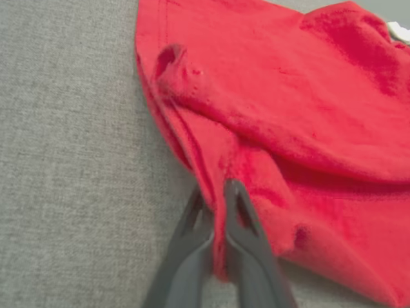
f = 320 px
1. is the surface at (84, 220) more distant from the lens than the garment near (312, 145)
No.
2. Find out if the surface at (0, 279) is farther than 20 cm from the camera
No.
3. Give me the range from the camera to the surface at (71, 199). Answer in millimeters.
112 mm.
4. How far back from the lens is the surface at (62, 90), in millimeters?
139 mm.
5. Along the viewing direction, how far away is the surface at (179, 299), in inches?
2.5 in.
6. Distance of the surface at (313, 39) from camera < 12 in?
Yes.
